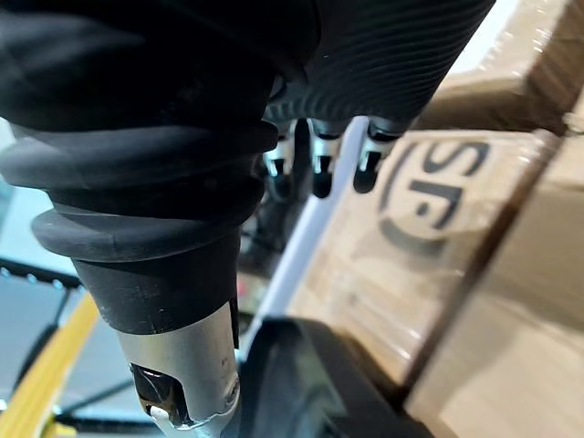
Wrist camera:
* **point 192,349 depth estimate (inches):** 3.1
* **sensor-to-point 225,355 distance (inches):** 3.5
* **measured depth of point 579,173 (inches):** 4.2
